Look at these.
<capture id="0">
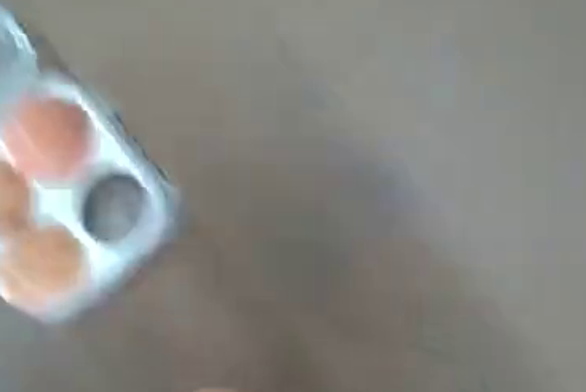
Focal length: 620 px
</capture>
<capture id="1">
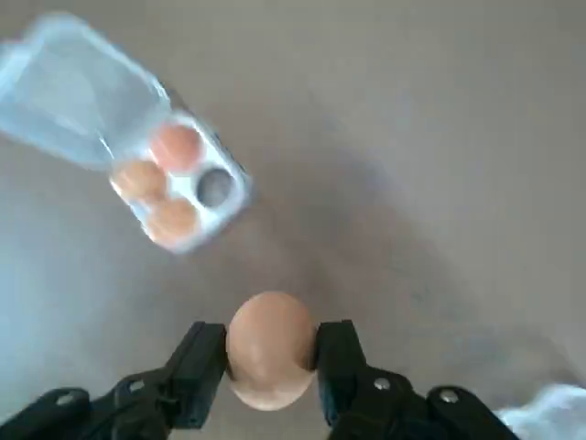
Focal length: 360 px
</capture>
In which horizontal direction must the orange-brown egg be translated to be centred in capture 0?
Right
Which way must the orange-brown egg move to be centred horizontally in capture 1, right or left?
Right
